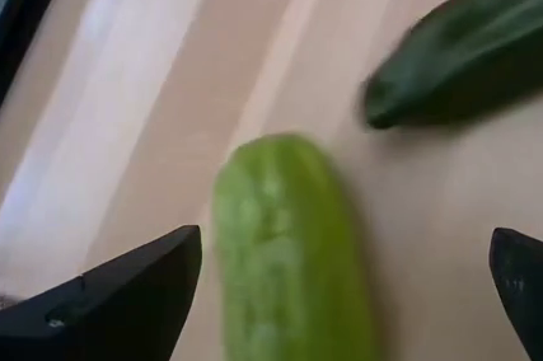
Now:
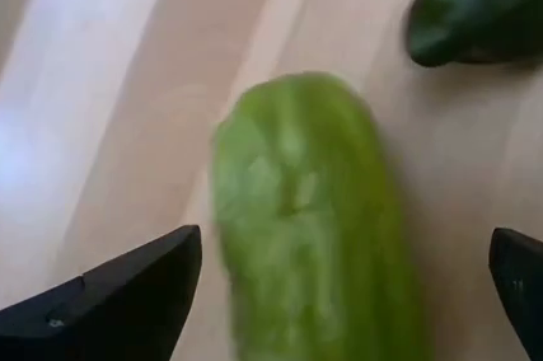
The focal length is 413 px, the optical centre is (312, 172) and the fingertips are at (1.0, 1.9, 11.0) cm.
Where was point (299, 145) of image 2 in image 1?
[278, 186]
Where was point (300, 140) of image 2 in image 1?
[279, 182]
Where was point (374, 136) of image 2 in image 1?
[335, 182]
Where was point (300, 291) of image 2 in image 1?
[273, 298]
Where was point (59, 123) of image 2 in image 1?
[87, 159]
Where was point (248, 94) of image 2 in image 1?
[241, 148]
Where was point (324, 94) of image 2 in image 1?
[298, 149]
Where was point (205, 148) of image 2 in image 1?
[208, 184]
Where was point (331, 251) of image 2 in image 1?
[298, 267]
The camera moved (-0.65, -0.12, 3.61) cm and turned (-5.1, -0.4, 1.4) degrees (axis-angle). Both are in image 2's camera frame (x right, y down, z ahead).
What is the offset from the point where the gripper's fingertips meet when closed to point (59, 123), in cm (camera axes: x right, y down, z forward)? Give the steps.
Match in image 1: (87, 159)
Lens distortion: small
Corrected for the turn = (87, 159) rotated by (5.1, 0.4, -1.4) degrees = (89, 128)
Shift in x = 89 - 59 = 30 px
Pixels from centre = 89 - 312 = -223 px
Depth = (focal length * move right - pixels from centre * move ahead) / shift = (413 * (-0.65) - (-223) * 3.61) / 30 = (-268.45 - (-805.03)) / 30 = 536.58 / 30 = 17.9 cm
Right of the camera = (x - centre x) * depth / focal length = (59 - 312) * 17.9 / 413 = -11.0 cm
Down from the camera = (y - centre y) * depth / focal length = (123 - 172) * 17.9 / 413 = -2.1 cm
From the fingertips = (right, down, depth) - fingertips = (-11.0, -2.1, 17.9) - (1.0, 1.9, 11.0) = (-12.0, -4.0, 6.9) cm
Between the fingers? no
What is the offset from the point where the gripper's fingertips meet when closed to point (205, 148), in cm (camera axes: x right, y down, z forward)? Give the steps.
Match in image 1: (208, 184)
Lens distortion: small
Corrected for the turn = (208, 184) rotated by (5.1, 0.4, -1.4) degrees = (211, 150)
Shift in x = 211 - 205 = 6 px, too small to triangulate
Depth ≈ 15.5 cm
Right of the camera = (x - centre x) * depth / focal length = (205 - 312) * 15.5 / 413 = -4.0 cm
Down from the camera = (y - centre y) * depth / focal length = (148 - 172) * 15.5 / 413 = -0.9 cm
From the fingertips = (right, down, depth) - fingertips = (-4.0, -0.9, 15.5) - (1.0, 1.9, 11.0) = (-5.0, -2.8, 4.5) cm
Between the fingers? no
